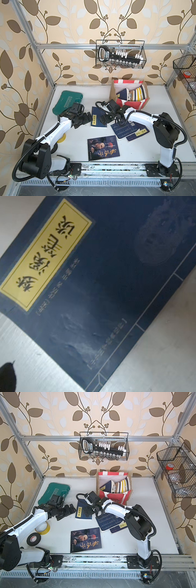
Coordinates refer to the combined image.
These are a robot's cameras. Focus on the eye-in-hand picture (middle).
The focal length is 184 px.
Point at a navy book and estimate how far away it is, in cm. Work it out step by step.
Location: (106, 245)
Edge pixels: (40, 203), (168, 301)
Size in pixels = sqrt((168 - 40)**2 + (301 - 203)**2) = 161 px
Real size ~ 14.0 cm
Distance from the camera = focal length * real size / size in pixels = 184 * 14.0 / 161 = 16.0 cm
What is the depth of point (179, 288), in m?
0.158
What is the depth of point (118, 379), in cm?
16.0
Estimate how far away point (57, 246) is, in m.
0.165
